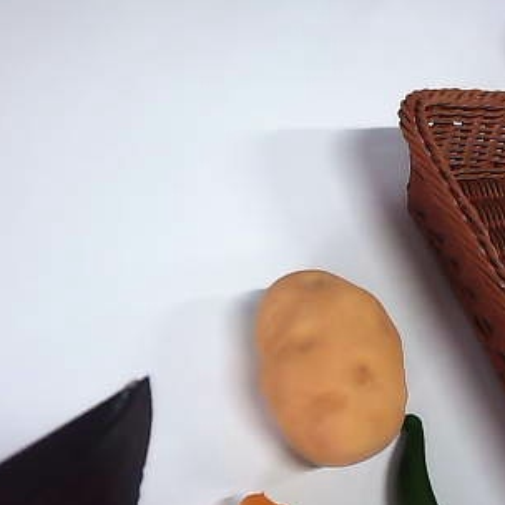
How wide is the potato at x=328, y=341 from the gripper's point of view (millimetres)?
roughly 62 millimeters
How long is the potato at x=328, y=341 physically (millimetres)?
roughly 87 millimeters
